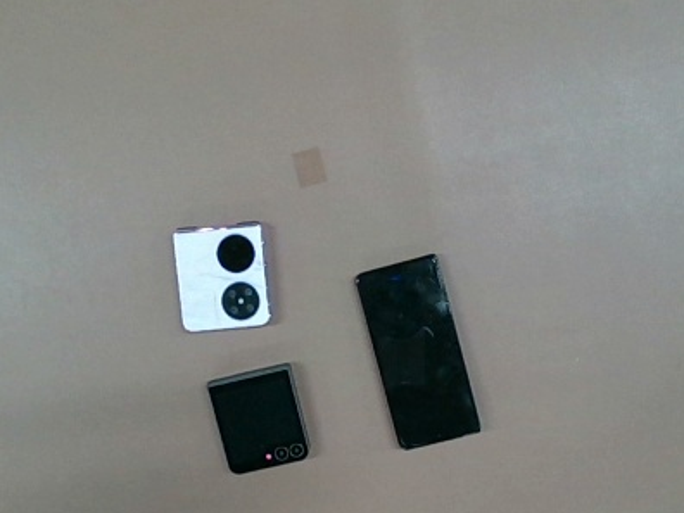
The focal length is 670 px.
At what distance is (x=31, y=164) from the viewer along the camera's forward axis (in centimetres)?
57.8

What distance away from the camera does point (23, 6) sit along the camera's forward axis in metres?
0.577

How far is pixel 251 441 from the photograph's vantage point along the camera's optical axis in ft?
1.842

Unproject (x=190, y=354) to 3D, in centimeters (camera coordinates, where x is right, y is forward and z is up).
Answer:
(-13.1, 57.6, -8.6)

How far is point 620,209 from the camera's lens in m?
0.563

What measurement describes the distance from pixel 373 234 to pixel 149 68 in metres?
0.233

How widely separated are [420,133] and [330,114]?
77mm

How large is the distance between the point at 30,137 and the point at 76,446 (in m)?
0.269

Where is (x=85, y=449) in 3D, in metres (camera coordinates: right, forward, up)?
(-0.226, 0.578, -0.170)

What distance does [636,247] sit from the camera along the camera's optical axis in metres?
0.562

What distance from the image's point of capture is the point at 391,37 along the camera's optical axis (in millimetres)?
568

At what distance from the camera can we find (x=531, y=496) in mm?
565

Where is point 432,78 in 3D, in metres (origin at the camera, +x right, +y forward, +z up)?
(0.075, 0.567, 0.147)

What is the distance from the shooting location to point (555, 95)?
1.850ft

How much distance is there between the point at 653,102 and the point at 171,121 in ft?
1.321

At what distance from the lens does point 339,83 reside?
570mm

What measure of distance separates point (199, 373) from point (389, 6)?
348 mm

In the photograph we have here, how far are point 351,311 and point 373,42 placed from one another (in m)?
0.225
